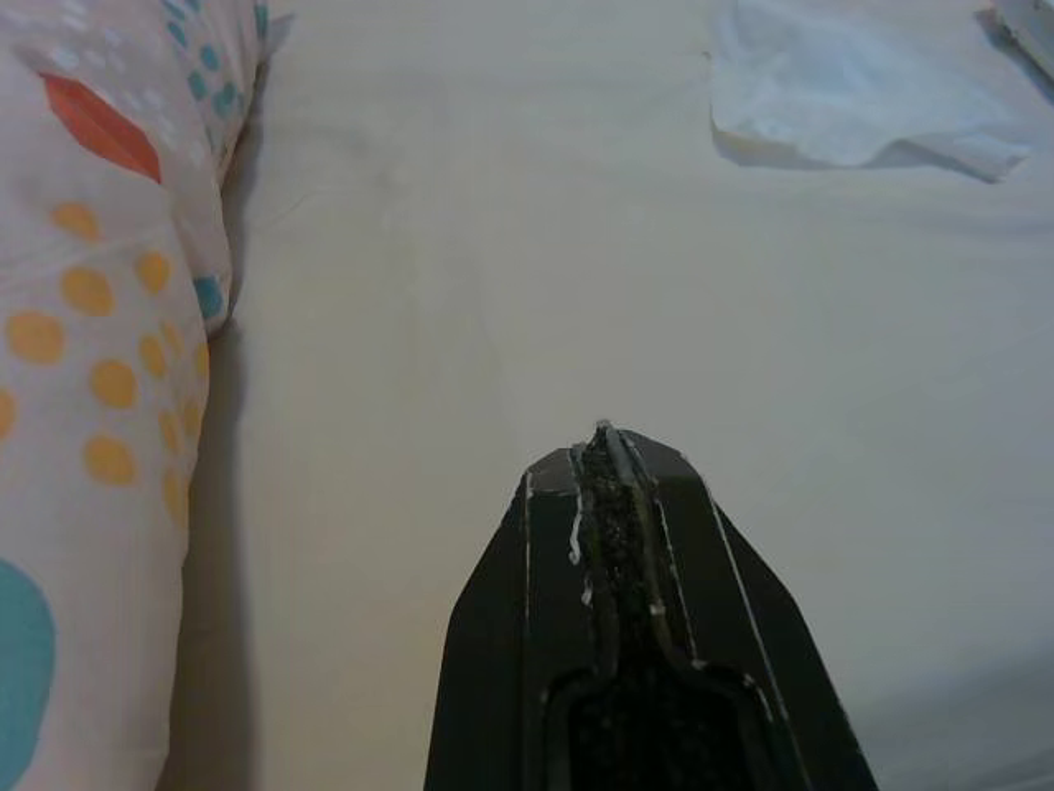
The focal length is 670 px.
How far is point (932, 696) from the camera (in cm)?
17.0
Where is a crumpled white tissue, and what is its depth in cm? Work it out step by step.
Position in the image: (848, 83)
Edges: (712, 78), (995, 98)
Size in the image = sqrt((995 - 712)^2 + (98 - 78)^2) = 284 px
Physical size ≈ 12.0 cm
Distance from the camera = focal length * physical size / size in the image = 670 * 12.0 / 284 = 28.3 cm
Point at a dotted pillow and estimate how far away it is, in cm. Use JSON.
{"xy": [99, 328], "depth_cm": 18.6}
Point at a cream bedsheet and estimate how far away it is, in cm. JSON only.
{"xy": [494, 295], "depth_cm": 28.3}
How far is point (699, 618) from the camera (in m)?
0.063
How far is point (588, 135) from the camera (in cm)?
33.6
